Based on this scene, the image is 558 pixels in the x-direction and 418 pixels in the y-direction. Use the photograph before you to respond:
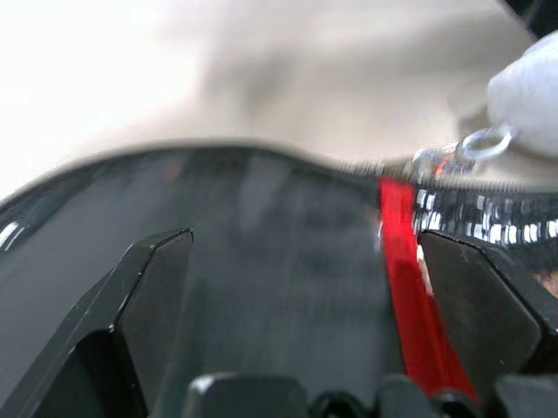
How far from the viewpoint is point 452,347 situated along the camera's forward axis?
0.082 m

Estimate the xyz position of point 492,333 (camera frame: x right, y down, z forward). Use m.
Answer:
(0.044, 0.026, 0.070)

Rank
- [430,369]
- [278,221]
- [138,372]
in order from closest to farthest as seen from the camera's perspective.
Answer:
[138,372] → [430,369] → [278,221]

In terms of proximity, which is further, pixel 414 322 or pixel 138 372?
pixel 414 322

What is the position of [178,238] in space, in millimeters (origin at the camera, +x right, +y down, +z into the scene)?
(-27, 8, 93)

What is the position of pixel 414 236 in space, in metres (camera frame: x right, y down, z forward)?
(0.044, 0.009, 0.112)

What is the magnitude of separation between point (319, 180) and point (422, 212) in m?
0.039

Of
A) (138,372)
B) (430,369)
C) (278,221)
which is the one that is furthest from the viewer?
(278,221)

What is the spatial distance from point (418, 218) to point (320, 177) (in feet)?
0.129

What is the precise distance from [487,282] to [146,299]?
7.1 centimetres

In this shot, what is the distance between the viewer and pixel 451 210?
11.6 cm

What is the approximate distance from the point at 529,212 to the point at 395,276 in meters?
0.049

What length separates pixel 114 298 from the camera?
6.4cm

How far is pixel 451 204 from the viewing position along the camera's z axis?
117 millimetres

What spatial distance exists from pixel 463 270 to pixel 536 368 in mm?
25

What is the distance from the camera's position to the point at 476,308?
0.246 feet

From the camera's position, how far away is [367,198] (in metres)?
0.124

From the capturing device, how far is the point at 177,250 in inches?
3.56

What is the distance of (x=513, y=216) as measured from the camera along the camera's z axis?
4.29 inches

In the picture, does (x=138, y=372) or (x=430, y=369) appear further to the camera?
(x=430, y=369)

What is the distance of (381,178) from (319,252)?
0.038 meters

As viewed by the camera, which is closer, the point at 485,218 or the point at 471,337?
the point at 471,337

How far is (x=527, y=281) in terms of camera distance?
0.067 m
